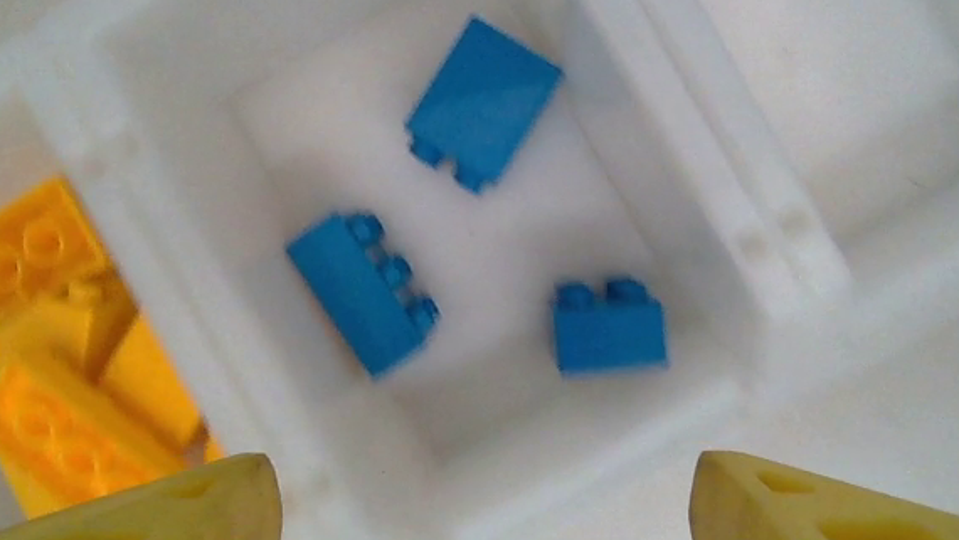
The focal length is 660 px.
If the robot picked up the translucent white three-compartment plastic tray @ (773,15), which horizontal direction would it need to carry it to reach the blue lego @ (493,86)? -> Left.
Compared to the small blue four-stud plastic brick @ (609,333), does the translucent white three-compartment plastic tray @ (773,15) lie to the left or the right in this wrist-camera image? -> Right.
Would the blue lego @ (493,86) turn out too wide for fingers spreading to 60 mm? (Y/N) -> N.
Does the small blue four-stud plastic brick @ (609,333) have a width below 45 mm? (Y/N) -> Y.
